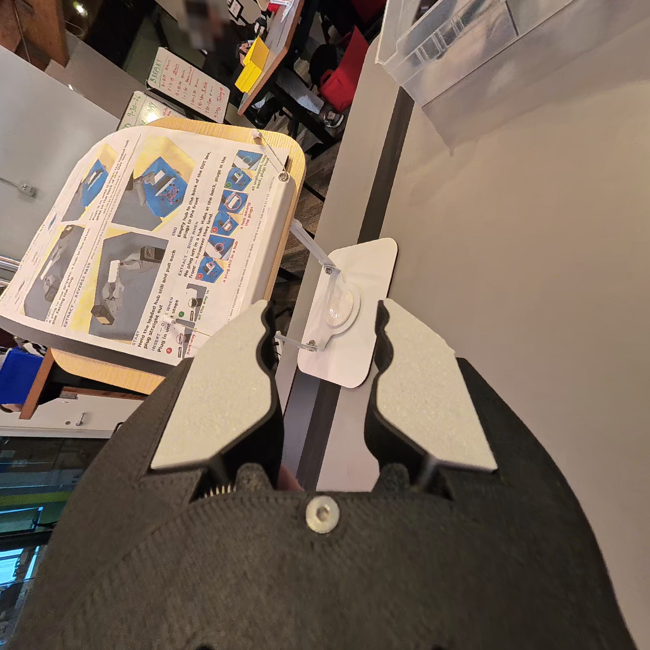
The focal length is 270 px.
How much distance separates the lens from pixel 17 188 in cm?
302.3

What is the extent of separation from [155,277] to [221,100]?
1.518 m

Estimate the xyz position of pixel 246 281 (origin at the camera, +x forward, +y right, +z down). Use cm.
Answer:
(29.5, -8.5, -4.7)

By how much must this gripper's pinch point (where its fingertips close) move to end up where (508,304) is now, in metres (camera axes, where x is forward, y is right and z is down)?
(0.118, 0.175, -0.009)

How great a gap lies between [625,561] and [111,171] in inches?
23.72

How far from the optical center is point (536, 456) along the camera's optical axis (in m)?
0.062

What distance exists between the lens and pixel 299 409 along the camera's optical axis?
447 millimetres

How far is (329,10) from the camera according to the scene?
2337mm

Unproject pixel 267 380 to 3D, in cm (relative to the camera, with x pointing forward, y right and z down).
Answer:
(8.2, -1.7, 1.7)

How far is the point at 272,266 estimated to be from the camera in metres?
0.304

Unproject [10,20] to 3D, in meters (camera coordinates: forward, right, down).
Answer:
(3.995, -4.605, -4.456)

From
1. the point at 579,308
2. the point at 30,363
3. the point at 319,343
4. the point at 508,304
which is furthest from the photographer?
the point at 30,363

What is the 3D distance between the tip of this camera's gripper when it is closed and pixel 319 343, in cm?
31.1

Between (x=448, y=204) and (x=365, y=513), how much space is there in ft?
1.248

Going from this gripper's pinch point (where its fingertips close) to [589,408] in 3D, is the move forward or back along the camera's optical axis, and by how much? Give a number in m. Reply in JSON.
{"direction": "forward", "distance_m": 0.058}

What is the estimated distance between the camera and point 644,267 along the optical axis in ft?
0.658

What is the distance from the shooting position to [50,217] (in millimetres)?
428

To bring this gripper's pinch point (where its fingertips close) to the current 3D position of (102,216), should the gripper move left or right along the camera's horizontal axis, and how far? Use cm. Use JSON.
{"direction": "left", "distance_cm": 27.1}

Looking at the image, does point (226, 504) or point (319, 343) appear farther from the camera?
point (319, 343)

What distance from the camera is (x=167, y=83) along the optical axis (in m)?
1.222

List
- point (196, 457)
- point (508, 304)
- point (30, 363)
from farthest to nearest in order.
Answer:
1. point (30, 363)
2. point (508, 304)
3. point (196, 457)

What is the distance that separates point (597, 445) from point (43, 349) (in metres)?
1.658

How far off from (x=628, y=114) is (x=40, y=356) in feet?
5.616

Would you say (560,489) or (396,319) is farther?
(396,319)

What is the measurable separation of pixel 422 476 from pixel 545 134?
0.376 meters

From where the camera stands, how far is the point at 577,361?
213 mm

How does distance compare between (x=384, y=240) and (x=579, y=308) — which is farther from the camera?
(x=384, y=240)
